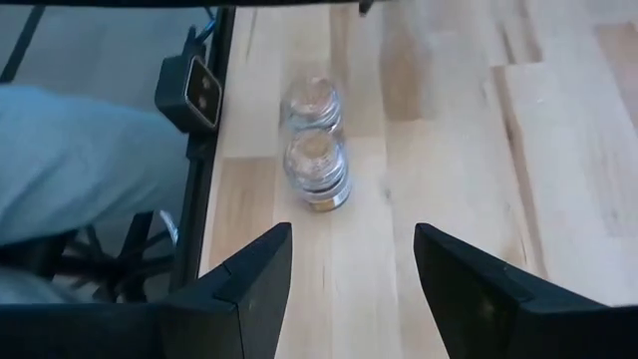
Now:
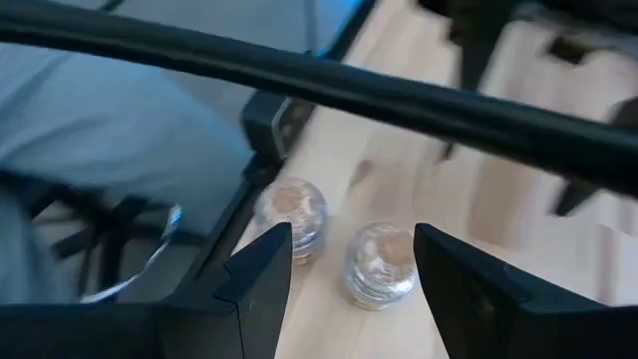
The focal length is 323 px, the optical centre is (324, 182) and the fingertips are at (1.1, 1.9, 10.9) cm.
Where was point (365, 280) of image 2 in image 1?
[305, 180]
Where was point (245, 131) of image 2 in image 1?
[167, 116]
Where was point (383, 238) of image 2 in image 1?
[304, 142]
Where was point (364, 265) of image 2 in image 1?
[298, 169]
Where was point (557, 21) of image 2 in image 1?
out of view
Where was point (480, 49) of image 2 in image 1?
out of view
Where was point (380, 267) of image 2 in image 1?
[310, 165]
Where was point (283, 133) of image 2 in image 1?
[200, 105]
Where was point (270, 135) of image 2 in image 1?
[189, 110]
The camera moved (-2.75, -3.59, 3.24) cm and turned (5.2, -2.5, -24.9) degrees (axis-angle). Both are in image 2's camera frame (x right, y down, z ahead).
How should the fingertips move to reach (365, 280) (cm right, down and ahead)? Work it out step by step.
In image 1: (305, 180)
Lens distortion: small
With the camera's turn undone = (305, 180) rotated by (-5.2, 2.5, 24.9) degrees = (315, 204)
Parallax in y = 204 - 280 = -76 px
Pixels from centre = 204 - 182 = 22 px
Depth = (focal length * move down - pixels from centre * move ahead) / parallax = (323 * (-3.59) - 22 * 3.24) / (-76) = (-1159.57 - 71.28) / (-76) = -1230.85 / (-76) = 16.2 cm
Right of the camera = (x - centre x) * depth / focal length = (365 - 324) * 16.2 / 323 = 2.1 cm
Down from the camera = (y - centre y) * depth / focal length = (280 - 182) * 16.2 / 323 = 4.9 cm
Offset = (right, down, depth) - fingertips = (2.1, 4.9, 16.2) - (1.1, 1.9, 10.9) = (1.0, 3.0, 5.3) cm
Is that point where the fingertips would close? no
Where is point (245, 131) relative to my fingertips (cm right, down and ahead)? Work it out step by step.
In image 1: (167, 116)
Lens distortion: small
With the camera's turn undone = (167, 116) rotated by (-5.2, 2.5, 24.9) degrees = (221, 92)
Parallax in y = 92 - 131 = -39 px
Pixels from centre = 92 - 182 = -90 px
Depth = (focal length * move down - pixels from centre * move ahead) / parallax = (323 * (-3.59) - (-90) * 3.24) / (-39) = (-1159.57 - (-291.6)) / (-39) = -867.97 / (-39) = 22.3 cm
Right of the camera = (x - centre x) * depth / focal length = (245 - 324) * 22.3 / 323 = -5.5 cm
Down from the camera = (y - centre y) * depth / focal length = (131 - 182) * 22.3 / 323 = -3.5 cm
Offset = (right, down, depth) - fingertips = (-5.5, -3.5, 22.3) - (1.1, 1.9, 10.9) = (-6.6, -5.4, 11.4) cm
Is that point where the fingertips would close? no
